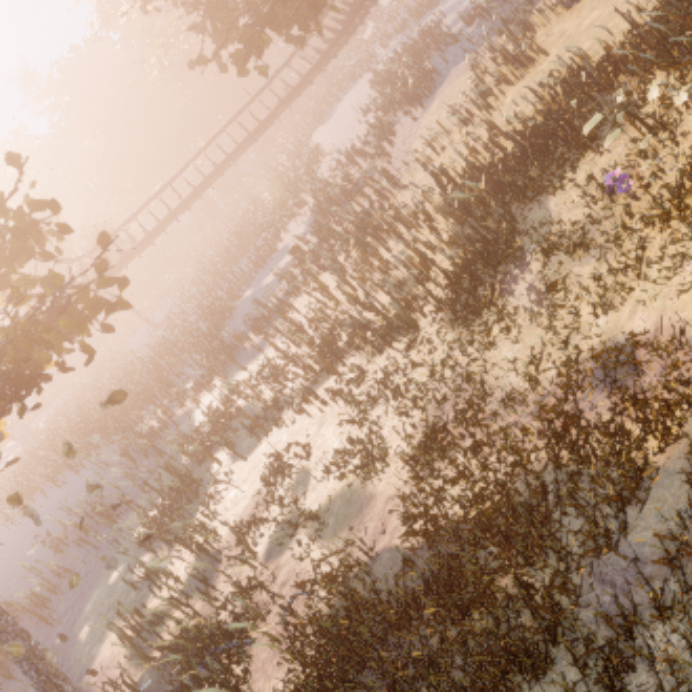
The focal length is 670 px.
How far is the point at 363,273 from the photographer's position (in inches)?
816

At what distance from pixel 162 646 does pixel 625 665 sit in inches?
427

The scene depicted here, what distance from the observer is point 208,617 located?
52.5 feet

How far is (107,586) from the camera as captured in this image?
21.5 m

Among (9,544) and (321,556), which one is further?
(9,544)

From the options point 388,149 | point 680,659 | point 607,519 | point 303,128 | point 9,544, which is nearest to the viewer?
point 680,659

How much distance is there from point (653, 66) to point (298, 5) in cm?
1267

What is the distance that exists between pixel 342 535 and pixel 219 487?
749 centimetres

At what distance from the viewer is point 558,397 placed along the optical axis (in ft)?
36.0

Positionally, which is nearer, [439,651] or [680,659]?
[680,659]

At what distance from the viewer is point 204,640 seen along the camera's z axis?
15.3m

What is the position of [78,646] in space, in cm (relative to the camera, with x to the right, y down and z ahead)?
(-720, 788, 2030)

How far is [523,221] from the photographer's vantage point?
15.4 m

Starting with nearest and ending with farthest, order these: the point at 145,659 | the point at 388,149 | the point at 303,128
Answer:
1. the point at 145,659
2. the point at 388,149
3. the point at 303,128

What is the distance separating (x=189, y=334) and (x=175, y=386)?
7.40 meters

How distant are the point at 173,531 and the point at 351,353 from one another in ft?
24.1

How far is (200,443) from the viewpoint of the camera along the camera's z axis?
74.9ft

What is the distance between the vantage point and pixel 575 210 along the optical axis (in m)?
14.3

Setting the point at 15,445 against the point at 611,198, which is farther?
the point at 15,445

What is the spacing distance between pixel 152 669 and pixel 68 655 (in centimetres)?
530

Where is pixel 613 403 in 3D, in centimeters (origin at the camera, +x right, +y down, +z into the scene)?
(391, 77, 989)

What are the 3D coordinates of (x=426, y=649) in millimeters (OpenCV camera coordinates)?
(1145, 4040, 10056)

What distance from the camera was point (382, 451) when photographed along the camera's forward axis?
45.4ft
